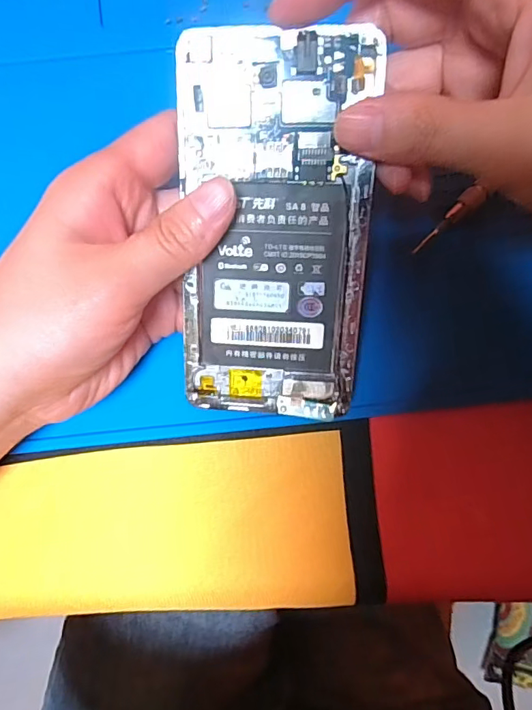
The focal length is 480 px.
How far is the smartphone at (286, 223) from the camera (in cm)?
18.3
